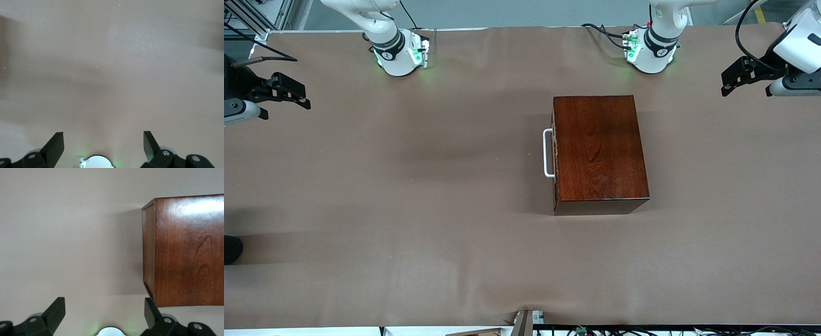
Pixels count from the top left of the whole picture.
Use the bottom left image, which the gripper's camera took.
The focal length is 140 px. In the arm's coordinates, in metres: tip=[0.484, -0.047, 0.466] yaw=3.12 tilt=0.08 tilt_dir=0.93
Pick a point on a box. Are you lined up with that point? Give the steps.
Box: pixel (185, 248)
Where the gripper would land: (115, 251)
Offset right in the image ≈ 0.216 m
Offset up in the image ≈ 0.036 m
Image right, in the arm's axes = (cos(yaw), sin(yaw)) = (cos(3.12), sin(3.12)) = (-1.000, 0.022)
Image up, in the arm's axes = (-sin(yaw), cos(yaw)) = (-0.022, -1.000)
Move = offset right * image right + offset up * image up = 0.216 * (-1.000, 0.022) + 0.036 * (-0.022, -1.000) = (-0.217, -0.031) m
Goal = tip + move = (0.484, -0.047) + (-0.217, -0.031) = (0.267, -0.078) m
Distance to move = sqrt((-0.217)^2 + (-0.031)^2) = 0.219 m
Lined up (within 0.02 m)? 0.219 >= 0.02, so no
